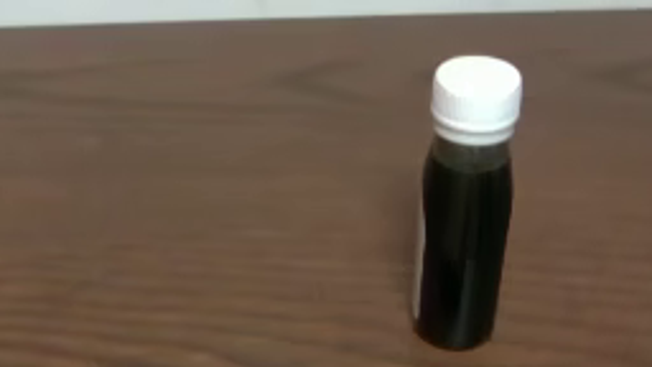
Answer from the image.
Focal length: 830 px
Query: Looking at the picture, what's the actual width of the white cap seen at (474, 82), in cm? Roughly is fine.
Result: About 3 cm.
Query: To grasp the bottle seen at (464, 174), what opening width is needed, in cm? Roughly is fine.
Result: It measures about 3 cm.
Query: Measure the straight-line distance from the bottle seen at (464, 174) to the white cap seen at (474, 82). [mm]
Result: Somewhere around 34 mm.
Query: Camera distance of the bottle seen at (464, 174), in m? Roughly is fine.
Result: Around 0.29 m.
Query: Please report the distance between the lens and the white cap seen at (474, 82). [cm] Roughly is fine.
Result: It's about 27 cm away.
